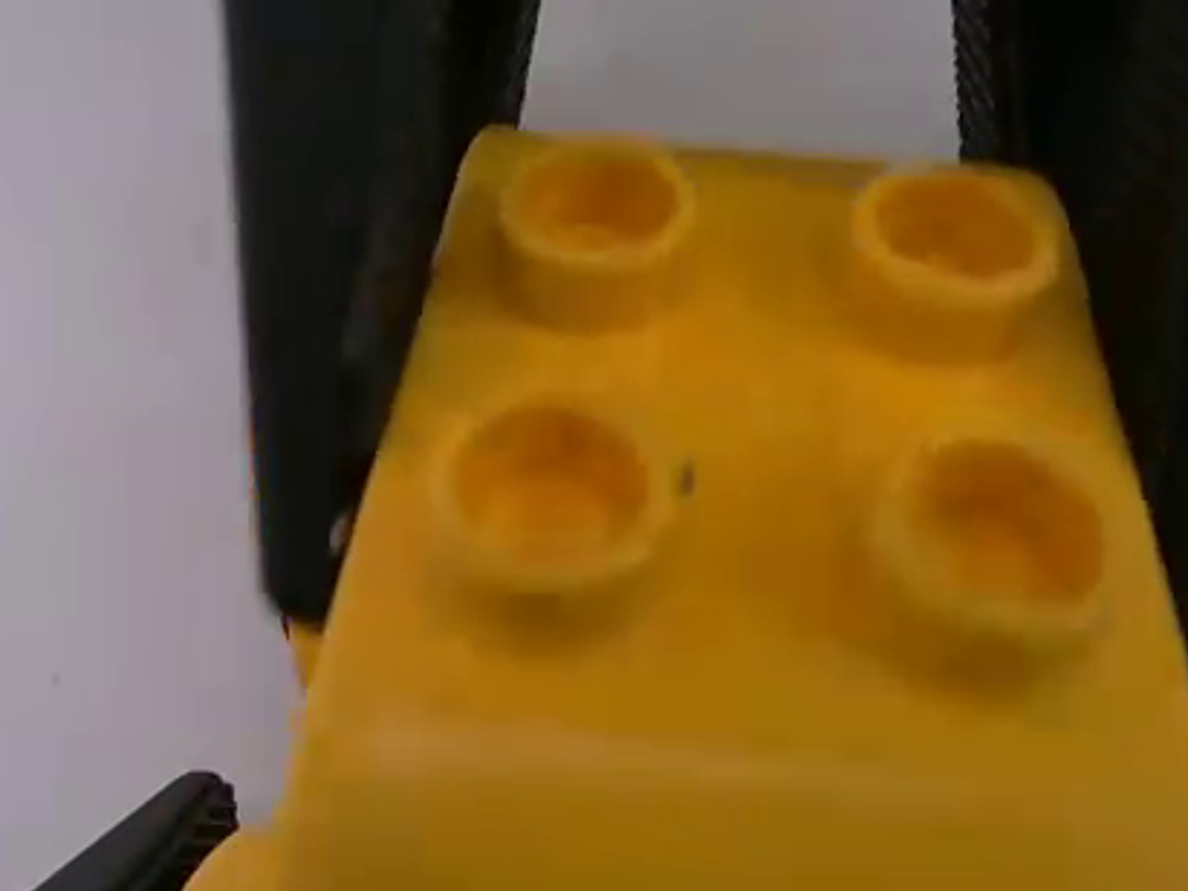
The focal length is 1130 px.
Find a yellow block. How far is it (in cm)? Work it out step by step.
Location: (750, 756)
Edges: (332, 615), (1171, 619)
Size in the image = sqrt((1171 - 332)^2 + (619 - 615)^2) = 839 px
Physical size ≈ 3.3 cm
Depth = focal length * physical size / size in the image = 1130 * 3.3 / 839 = 4.4 cm
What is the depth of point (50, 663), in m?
0.114
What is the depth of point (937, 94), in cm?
16.5
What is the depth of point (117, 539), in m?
0.122
